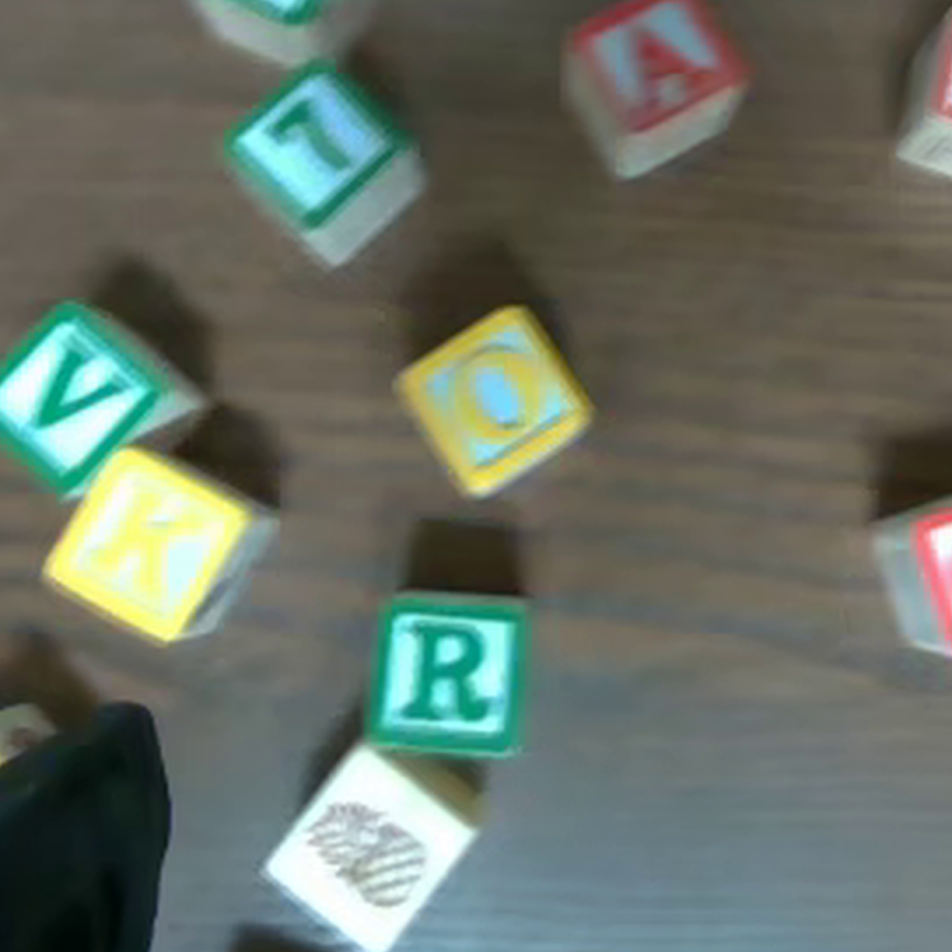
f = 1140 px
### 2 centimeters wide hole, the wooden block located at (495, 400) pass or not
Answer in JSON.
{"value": false}

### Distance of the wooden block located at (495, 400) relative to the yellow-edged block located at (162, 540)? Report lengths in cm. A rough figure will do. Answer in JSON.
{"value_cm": 7}

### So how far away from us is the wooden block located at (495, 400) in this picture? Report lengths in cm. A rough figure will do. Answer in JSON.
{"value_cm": 24}

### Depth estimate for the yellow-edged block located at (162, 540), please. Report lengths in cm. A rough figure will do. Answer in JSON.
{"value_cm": 23}

